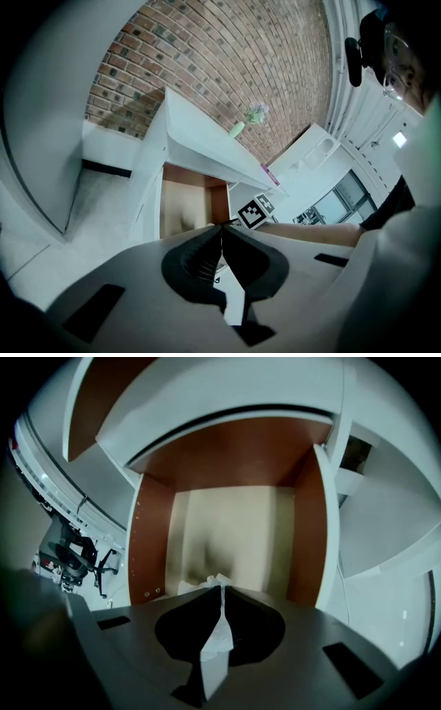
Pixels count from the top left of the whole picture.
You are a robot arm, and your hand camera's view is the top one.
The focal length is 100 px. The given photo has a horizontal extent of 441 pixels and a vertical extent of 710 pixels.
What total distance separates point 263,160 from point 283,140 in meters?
0.472

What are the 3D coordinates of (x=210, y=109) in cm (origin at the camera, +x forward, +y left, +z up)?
(72.1, 8.2, 51.1)

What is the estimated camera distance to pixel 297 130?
1457 millimetres

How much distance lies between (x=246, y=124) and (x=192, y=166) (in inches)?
36.61

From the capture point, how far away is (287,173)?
2.305 meters

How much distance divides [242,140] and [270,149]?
0.688 metres

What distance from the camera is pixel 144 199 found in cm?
28.3

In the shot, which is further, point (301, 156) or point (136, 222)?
point (301, 156)

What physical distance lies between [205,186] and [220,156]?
12.15 inches

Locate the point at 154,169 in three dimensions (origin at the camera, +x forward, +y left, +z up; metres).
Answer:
(0.230, 0.163, 0.014)

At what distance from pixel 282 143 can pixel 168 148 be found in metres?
1.858

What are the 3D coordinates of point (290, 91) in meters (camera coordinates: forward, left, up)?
(0.833, -0.760, 0.919)

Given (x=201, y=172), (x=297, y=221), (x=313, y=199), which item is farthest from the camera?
(x=297, y=221)

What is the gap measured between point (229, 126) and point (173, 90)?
56.7 cm

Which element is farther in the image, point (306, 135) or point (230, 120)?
point (306, 135)

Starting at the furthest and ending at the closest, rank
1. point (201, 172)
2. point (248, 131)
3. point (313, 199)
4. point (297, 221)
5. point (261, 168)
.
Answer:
point (297, 221)
point (313, 199)
point (248, 131)
point (261, 168)
point (201, 172)

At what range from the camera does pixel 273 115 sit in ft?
3.341

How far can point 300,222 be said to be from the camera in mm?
2298

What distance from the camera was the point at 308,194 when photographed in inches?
83.25

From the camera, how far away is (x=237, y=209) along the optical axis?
1.044 metres

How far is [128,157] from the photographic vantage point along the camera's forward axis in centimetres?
67.1

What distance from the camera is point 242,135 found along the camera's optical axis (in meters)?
1.073

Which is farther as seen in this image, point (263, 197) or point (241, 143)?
point (241, 143)
